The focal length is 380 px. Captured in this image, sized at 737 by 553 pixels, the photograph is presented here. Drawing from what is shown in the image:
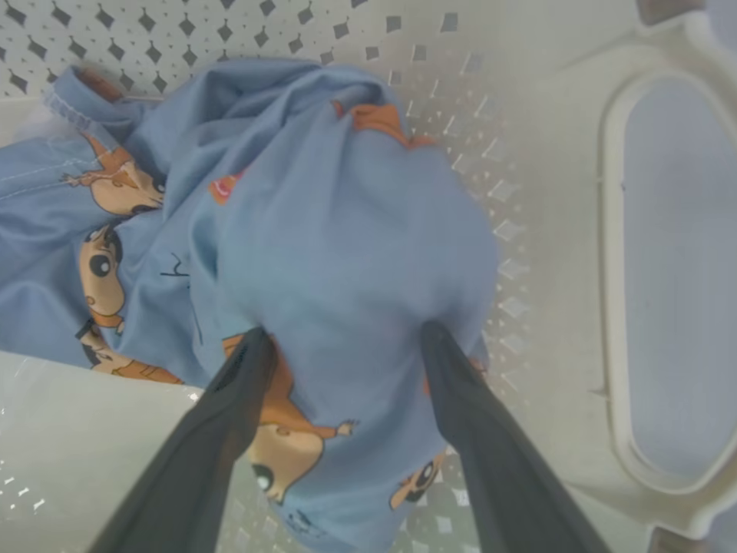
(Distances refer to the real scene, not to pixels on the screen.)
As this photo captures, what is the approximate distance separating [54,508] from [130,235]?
0.130 m

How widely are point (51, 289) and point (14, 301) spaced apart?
15 mm

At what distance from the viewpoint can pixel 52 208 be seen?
135 millimetres

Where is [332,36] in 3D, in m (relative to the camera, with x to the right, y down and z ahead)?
(-0.013, -0.089, 0.136)

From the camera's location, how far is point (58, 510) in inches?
6.22

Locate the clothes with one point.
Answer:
[328, 230]

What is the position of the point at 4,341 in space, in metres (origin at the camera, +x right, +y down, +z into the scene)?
(-0.139, 0.025, 0.135)

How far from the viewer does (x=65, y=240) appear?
0.459ft

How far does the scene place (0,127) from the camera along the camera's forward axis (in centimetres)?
14.6

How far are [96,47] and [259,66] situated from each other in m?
0.058

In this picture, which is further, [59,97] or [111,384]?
[111,384]

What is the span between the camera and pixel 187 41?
0.132 meters

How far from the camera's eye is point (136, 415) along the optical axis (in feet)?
0.580

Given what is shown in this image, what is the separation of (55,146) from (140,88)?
0.143ft

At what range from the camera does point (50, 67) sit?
0.427ft

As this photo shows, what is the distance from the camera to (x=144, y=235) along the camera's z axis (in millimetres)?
134
